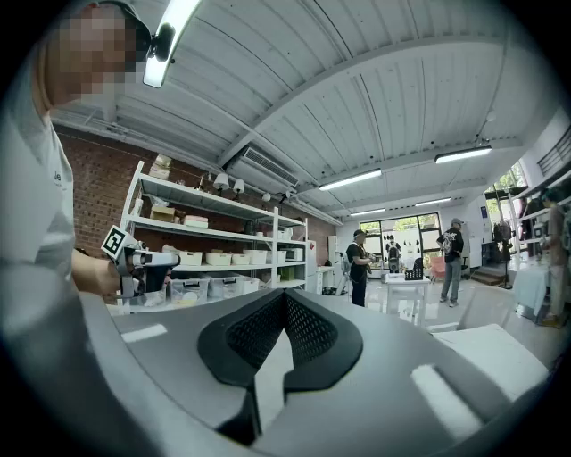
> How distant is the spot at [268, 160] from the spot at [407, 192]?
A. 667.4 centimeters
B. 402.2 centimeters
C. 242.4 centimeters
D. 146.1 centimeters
B. 402.2 centimeters
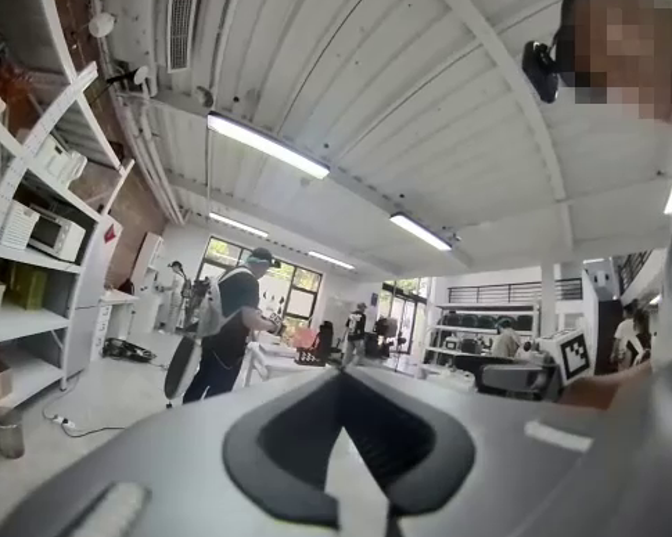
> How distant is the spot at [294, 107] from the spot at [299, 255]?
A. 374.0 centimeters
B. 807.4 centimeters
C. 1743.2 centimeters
A. 374.0 centimeters
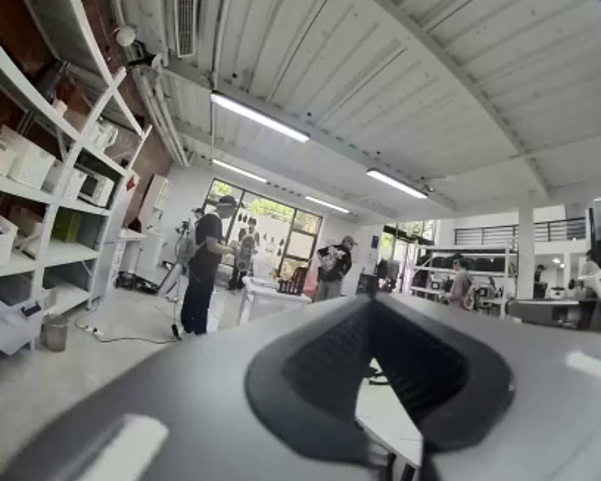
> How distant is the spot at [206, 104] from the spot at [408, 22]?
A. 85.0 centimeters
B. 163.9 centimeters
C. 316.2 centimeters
C. 316.2 centimeters
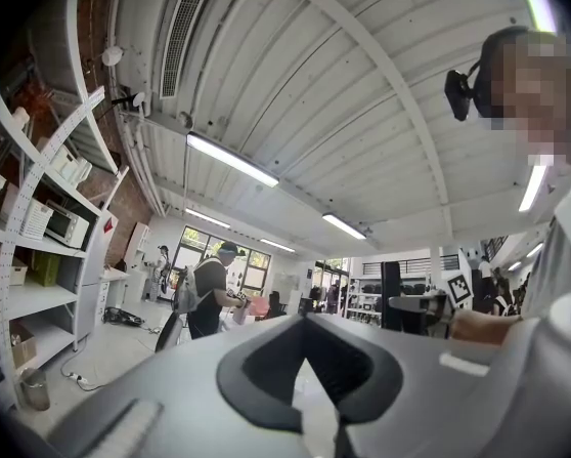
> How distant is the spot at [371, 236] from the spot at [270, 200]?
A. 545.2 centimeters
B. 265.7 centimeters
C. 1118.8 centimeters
B. 265.7 centimeters
